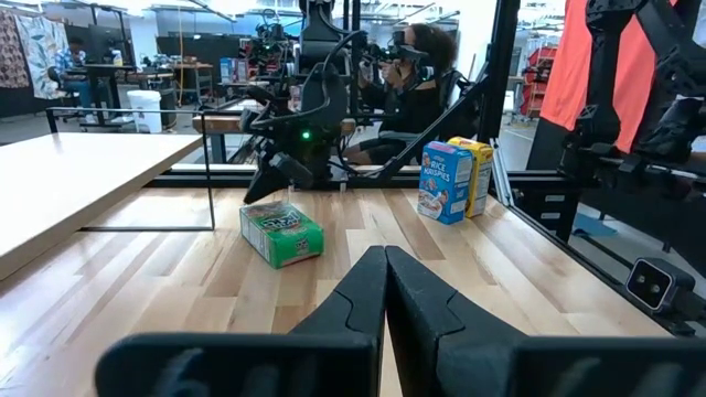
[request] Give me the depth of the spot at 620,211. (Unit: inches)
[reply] The camera sees the spot at 620,211 at a depth of 109.1 in.
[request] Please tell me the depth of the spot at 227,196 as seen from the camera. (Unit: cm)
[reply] The distance from the camera to the spot at 227,196 is 69.7 cm.
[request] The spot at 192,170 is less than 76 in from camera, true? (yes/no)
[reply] Yes
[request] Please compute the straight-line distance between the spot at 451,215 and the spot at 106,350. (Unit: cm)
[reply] As the crow flies, the spot at 451,215 to the spot at 106,350 is 49.4 cm.
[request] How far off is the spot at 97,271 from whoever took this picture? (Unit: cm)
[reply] The spot at 97,271 lies at roughly 43.5 cm from the camera.
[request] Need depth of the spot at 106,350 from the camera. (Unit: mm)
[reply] The distance from the camera to the spot at 106,350 is 319 mm.
